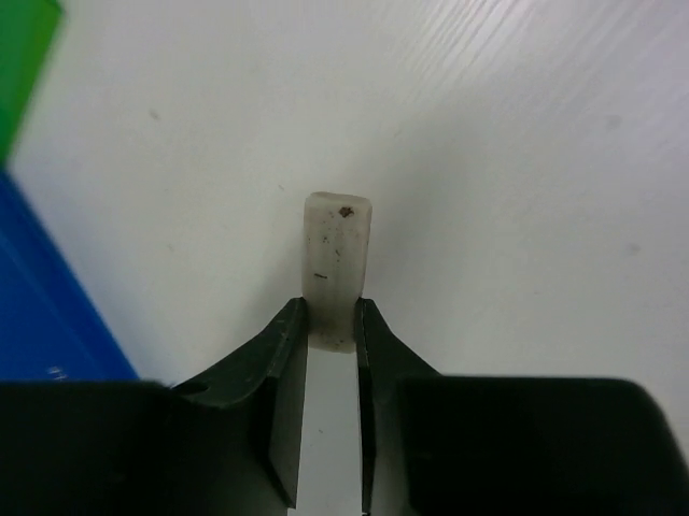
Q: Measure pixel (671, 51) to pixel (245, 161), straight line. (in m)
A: 0.147m
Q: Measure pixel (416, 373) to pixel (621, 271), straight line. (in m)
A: 0.114m
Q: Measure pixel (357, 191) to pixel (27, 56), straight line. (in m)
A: 0.139m
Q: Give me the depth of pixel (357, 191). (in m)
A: 0.161m
